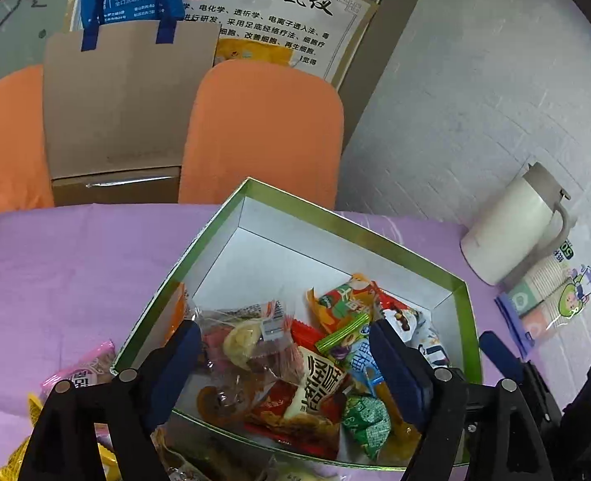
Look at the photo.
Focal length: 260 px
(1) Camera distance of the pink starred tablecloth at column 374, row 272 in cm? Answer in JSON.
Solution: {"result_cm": null}
(2) how far the cardboard box at column 118, row 108 from the point at column 228, row 275
Report lengths in cm. Answer in JSON.
Solution: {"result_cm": 48.3}
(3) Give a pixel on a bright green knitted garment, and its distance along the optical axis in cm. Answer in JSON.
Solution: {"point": null, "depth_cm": null}
